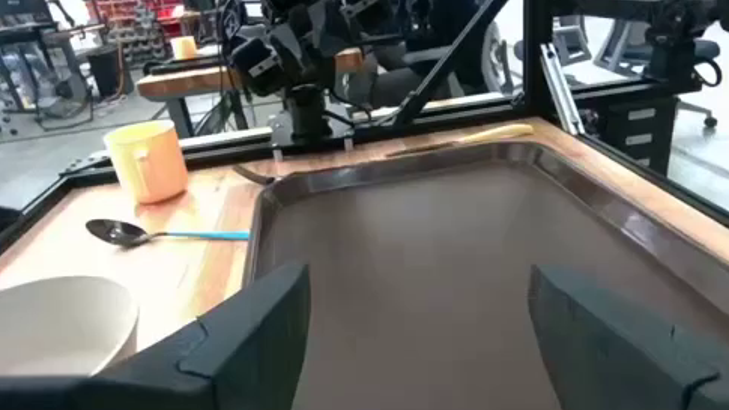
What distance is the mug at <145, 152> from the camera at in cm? 60.3 centimeters.
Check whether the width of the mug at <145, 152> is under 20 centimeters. Yes.
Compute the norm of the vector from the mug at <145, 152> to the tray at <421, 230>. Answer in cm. 36.6 centimeters.
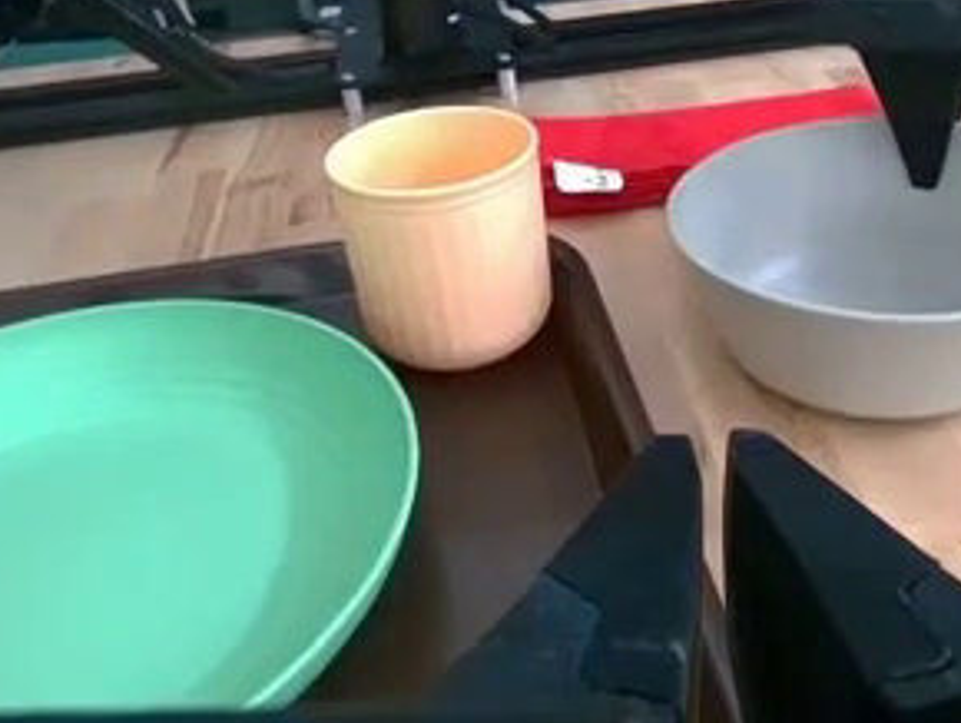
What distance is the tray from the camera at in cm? 42.1 centimeters.
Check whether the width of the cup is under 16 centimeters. Yes.
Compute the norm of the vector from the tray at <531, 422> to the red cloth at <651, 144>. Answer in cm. 26.3 centimeters.
